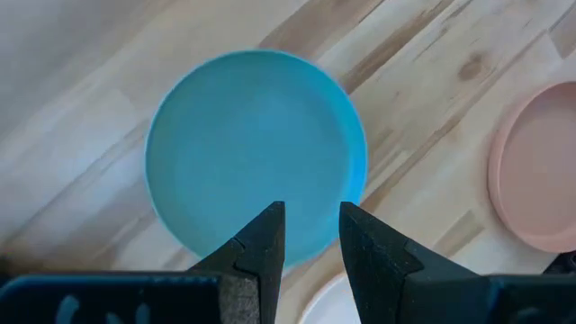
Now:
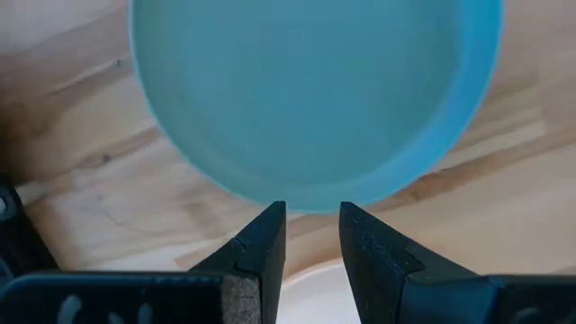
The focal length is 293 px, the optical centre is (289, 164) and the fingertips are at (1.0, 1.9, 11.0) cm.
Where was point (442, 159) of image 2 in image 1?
[362, 195]
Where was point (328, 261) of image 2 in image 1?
[328, 282]
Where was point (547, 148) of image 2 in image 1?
[413, 164]
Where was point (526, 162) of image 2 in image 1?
[407, 176]
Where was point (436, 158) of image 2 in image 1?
[359, 197]
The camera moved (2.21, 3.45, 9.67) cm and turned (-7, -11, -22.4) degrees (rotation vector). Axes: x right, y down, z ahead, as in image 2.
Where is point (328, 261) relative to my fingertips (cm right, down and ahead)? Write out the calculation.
In image 1: (328, 282)
Lens distortion: small, but there's too little parallax to triangulate reliably
Estimated depth ~ 19.3 cm
Right of the camera = (x - centre x) * depth / focal length = (328 - 289) * 19.3 / 293 = 2.6 cm
Down from the camera = (y - centre y) * depth / focal length = (261 - 164) * 19.3 / 293 = 6.4 cm
From the fingertips = (right, down, depth) - fingertips = (2.6, 6.4, 19.3) - (1.0, 1.9, 11.0) = (1.6, 4.5, 8.3) cm
Between the fingers? no
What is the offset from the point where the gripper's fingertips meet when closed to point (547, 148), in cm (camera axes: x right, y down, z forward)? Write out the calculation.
In image 1: (413, 164)
Lens distortion: small
Corrected for the turn = (413, 164) rotated by (7, 11, 22.4) degrees = (481, 191)
Shift in x = 481 - 547 = -66 px
Pixels from centre = 481 - 289 = 192 px
Depth = (focal length * move right - pixels from centre * move ahead) / shift = (293 * 2.21 - 192 * 9.67) / (-66) = (647.53 - 1856.64) / (-66) = -1209.11 / (-66) = 18.3 cm
Right of the camera ~ 16.4 cm
Down from the camera ~ -1.0 cm
From the fingertips = (right, down, depth) - fingertips = (16.4, -1.0, 18.3) - (1.0, 1.9, 11.0) = (15.4, -2.9, 7.3) cm
Between the fingers? no
